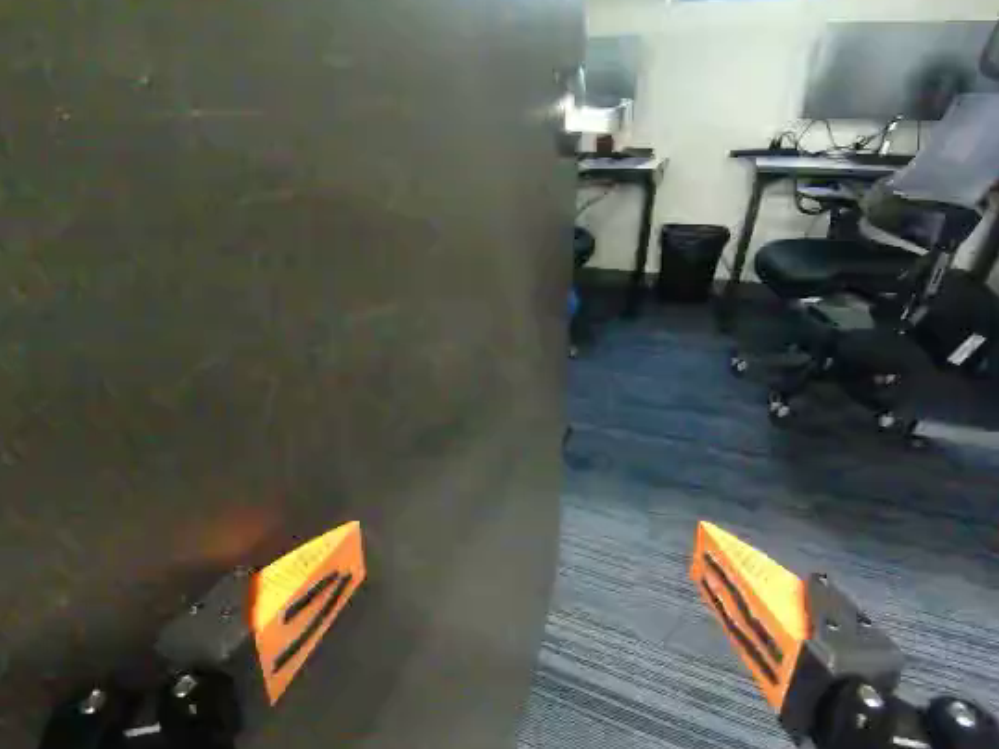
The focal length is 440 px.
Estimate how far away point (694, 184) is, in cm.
250.7
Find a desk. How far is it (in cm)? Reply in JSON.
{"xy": [818, 162], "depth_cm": 199.1}
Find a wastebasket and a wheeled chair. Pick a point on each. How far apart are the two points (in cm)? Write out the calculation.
Wastebasket: pixel (692, 266), depth ≈ 255.8 cm
Wheeled chair: pixel (844, 269), depth ≈ 143.5 cm
Gap across the image ≈ 44.6 cm
Depth gap = 255.8 - 143.5 = 112.3 cm
Distance = √(gap across the image² + depth gap²) = √(44.6² + 112.3²) = 120.8 cm
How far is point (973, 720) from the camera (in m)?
0.094
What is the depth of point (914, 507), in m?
1.317
